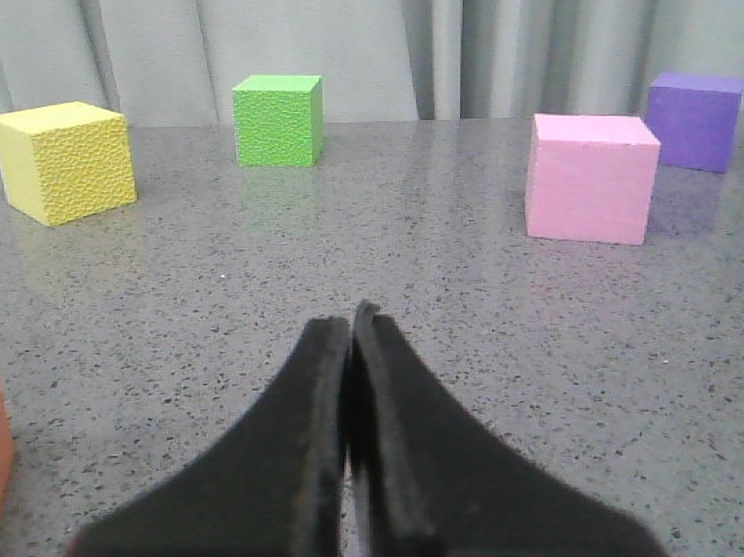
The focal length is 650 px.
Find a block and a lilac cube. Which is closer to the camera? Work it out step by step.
Block: at (64, 156), depth: about 39.9 cm
Lilac cube: at (692, 109), depth: about 47.9 cm
Depths: 39.9 < 47.9
Answer: block
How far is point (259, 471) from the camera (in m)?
0.068
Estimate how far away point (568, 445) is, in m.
0.224
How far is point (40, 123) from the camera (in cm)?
40.2
